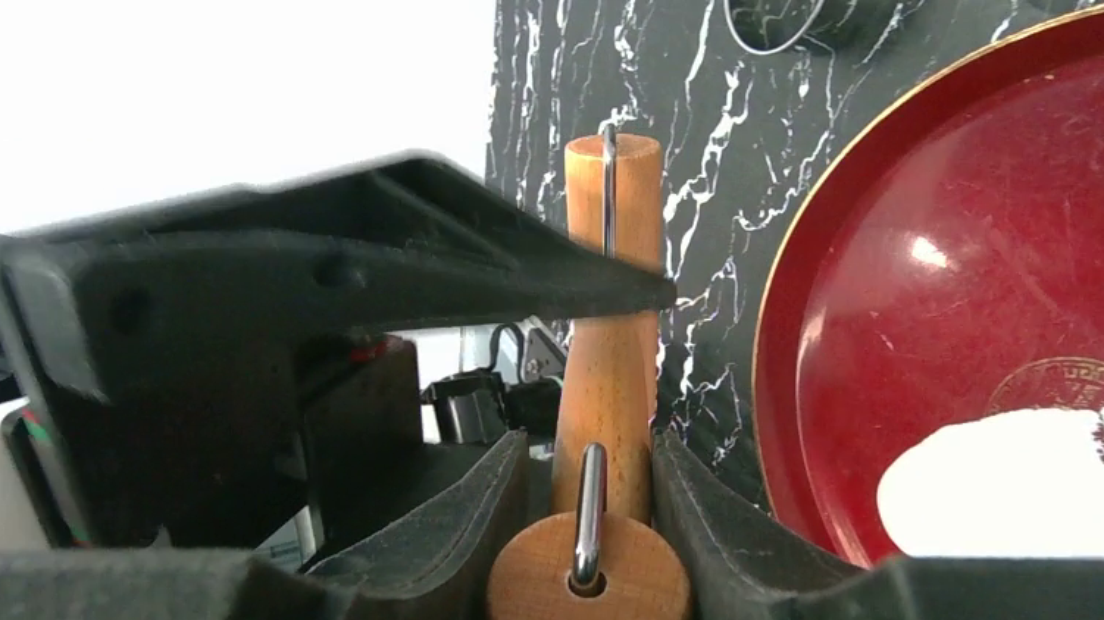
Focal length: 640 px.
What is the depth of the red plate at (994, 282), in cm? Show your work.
Physical size ≈ 13.6 cm
Edges: (917, 88), (1068, 406)
Apparent size = √((1068 - 917)² + (406 - 88)²) = 352 px
Distance from the camera = focal length × physical size / apparent size = 640 × 13.6 / 352 = 24.7 cm
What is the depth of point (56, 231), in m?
0.100
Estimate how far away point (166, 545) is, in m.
0.129
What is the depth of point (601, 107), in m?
0.501
